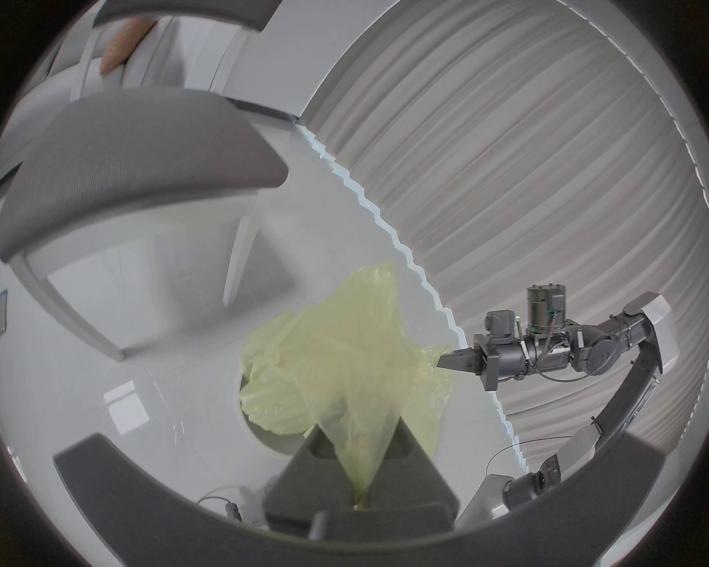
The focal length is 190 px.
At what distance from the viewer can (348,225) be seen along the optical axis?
1.125 metres

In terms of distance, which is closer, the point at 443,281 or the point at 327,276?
the point at 327,276

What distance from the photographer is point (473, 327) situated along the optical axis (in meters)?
1.276

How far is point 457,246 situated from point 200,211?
1.350 meters

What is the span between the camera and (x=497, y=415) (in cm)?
116.7

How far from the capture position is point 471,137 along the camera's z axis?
89.3 cm

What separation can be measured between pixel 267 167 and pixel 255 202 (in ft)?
0.201

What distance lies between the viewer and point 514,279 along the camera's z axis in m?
1.022

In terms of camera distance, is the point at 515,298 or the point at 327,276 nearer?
the point at 327,276

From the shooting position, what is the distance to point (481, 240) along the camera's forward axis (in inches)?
42.78

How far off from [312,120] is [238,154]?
197.2 centimetres

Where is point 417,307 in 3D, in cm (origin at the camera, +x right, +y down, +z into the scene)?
(38.9, 14.2, 114.8)

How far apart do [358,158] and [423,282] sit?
114.5cm

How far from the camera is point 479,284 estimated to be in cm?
117.2

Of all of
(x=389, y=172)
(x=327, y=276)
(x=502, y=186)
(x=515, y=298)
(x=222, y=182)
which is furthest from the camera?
(x=389, y=172)

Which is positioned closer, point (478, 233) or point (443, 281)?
point (478, 233)

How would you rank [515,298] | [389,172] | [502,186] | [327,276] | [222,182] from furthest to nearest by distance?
[389,172] > [515,298] > [502,186] > [327,276] > [222,182]

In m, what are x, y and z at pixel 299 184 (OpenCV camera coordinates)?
(-0.332, -0.593, 1.034)

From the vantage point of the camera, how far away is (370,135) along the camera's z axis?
1282 millimetres

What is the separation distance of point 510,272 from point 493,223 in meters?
0.339

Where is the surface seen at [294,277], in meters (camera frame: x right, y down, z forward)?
(-0.225, -0.025, 0.696)

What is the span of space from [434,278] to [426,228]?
0.368m

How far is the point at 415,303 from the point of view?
114.7cm
